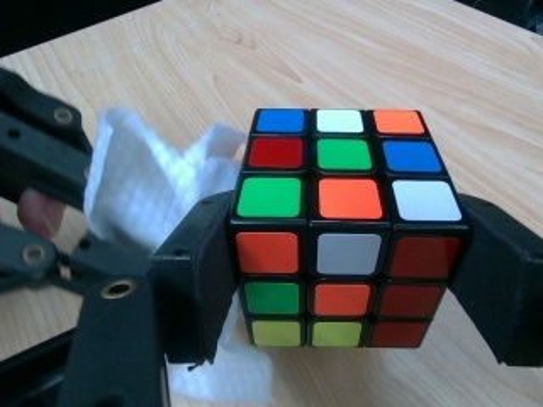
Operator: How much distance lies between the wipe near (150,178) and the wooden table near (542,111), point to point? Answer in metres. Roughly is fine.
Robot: 0.27 meters
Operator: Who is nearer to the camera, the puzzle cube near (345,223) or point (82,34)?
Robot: the puzzle cube near (345,223)
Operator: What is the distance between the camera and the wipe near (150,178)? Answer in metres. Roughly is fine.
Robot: 0.11 meters
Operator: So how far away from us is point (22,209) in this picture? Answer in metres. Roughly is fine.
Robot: 0.12 meters
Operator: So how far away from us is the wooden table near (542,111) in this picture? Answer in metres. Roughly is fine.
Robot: 0.24 meters
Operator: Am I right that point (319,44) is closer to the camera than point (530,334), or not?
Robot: no
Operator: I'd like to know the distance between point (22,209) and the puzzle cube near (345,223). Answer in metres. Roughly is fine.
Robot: 0.11 meters
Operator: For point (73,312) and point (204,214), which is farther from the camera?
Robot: point (73,312)
